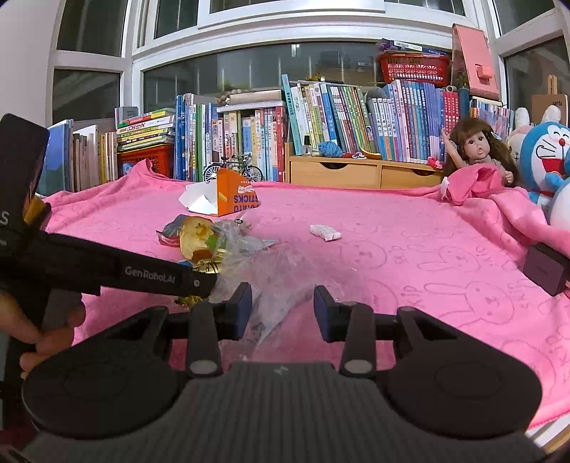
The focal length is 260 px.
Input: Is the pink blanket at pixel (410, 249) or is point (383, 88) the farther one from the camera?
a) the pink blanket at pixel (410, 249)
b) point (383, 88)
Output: b
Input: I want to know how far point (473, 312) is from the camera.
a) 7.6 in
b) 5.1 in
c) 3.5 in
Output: a
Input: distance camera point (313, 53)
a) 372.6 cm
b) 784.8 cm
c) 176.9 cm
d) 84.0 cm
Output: d
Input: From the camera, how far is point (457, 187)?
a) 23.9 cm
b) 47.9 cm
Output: b
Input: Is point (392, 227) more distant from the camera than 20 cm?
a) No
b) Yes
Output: b
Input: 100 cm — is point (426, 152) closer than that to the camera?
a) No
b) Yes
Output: b
